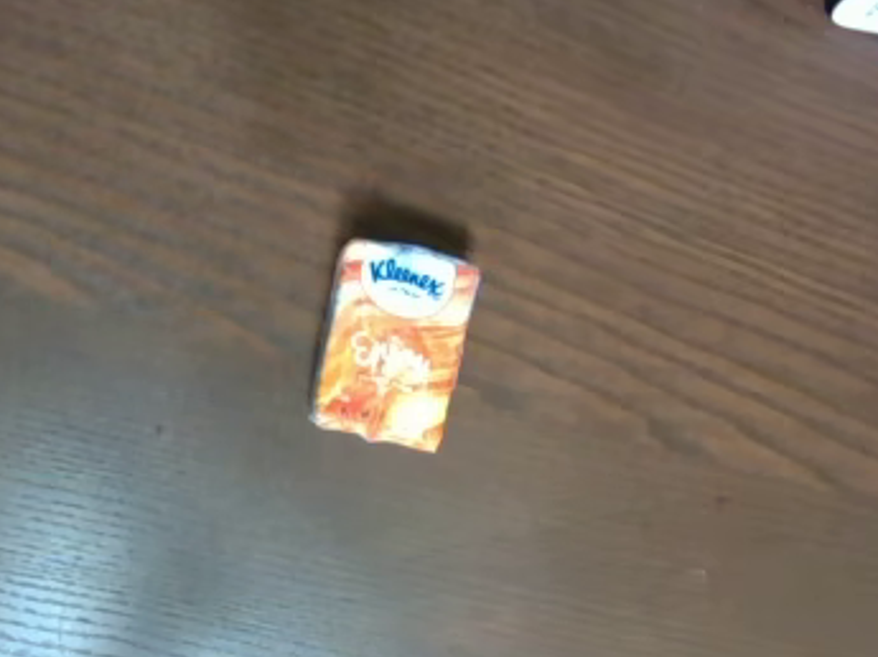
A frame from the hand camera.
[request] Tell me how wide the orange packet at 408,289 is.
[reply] roughly 5.4cm
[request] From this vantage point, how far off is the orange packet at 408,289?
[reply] It's roughly 31.1cm from the lens.
